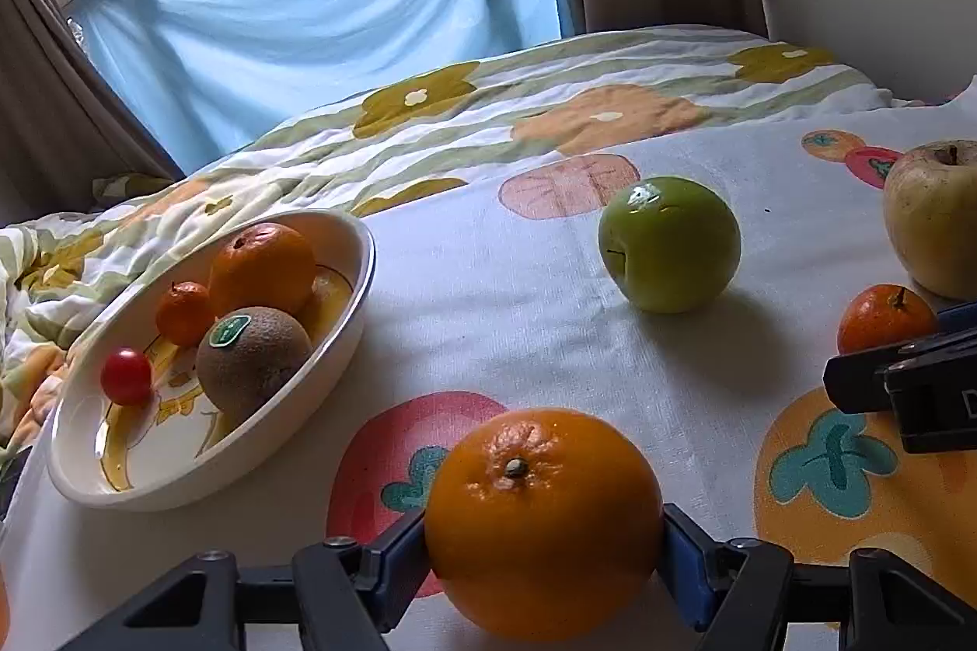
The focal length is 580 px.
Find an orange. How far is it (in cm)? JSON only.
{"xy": [542, 516], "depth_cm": 11.8}
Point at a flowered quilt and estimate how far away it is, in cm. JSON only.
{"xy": [512, 120], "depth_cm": 87.3}
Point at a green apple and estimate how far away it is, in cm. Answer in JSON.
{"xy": [668, 235], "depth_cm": 19.9}
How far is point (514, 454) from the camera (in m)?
0.127
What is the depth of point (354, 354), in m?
0.250
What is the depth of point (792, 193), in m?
0.273
